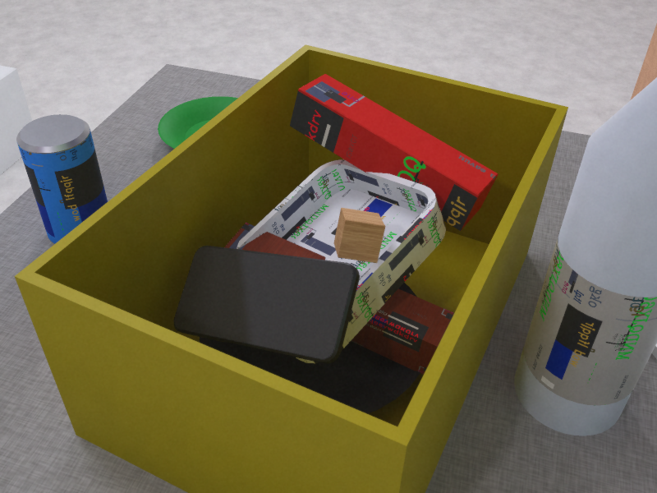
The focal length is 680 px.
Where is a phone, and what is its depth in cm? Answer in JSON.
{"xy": [268, 301], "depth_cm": 48.8}
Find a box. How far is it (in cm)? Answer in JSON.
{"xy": [391, 146], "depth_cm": 55.4}
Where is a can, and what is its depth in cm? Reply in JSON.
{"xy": [62, 172], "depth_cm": 63.3}
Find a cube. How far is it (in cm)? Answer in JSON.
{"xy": [359, 235], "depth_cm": 49.1}
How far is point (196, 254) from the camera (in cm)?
53.5
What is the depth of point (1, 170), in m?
2.13
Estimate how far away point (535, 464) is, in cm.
51.9
